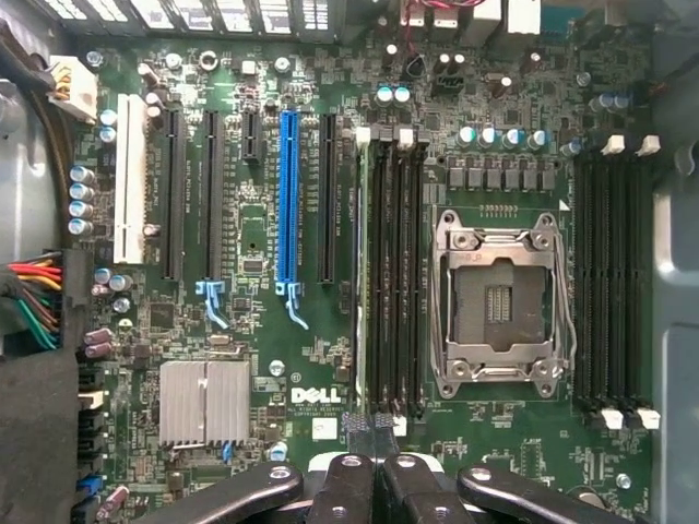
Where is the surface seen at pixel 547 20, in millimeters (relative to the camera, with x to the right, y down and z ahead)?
(111, -137, 237)

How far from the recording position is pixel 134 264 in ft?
0.753

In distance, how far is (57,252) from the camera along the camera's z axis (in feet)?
0.672

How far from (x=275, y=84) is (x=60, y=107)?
109 mm

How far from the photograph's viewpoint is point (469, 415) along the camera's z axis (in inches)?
9.38

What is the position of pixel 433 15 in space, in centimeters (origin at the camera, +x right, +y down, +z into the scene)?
(4.5, -13.4, 22.7)

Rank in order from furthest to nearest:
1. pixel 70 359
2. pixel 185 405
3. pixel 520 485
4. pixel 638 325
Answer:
1. pixel 638 325
2. pixel 185 405
3. pixel 70 359
4. pixel 520 485

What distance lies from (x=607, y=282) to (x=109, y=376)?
281 mm

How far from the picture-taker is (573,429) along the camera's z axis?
24.2cm

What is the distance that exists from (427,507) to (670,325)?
223 millimetres

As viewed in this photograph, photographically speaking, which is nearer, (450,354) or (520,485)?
(520,485)

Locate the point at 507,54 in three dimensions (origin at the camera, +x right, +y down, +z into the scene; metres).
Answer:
(0.088, -0.118, 0.236)

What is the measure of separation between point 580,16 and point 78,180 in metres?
0.286

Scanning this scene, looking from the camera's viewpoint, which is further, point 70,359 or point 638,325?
point 638,325

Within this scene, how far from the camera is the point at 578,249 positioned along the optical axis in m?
0.242

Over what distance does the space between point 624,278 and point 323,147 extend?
184mm

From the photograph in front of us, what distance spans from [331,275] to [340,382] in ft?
0.193

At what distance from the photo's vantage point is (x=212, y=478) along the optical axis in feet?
0.753

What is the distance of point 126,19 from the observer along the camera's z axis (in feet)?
0.714

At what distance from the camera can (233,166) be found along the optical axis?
0.234 meters

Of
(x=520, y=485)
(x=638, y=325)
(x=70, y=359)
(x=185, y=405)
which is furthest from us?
(x=638, y=325)

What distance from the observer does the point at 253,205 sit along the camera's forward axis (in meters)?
0.234
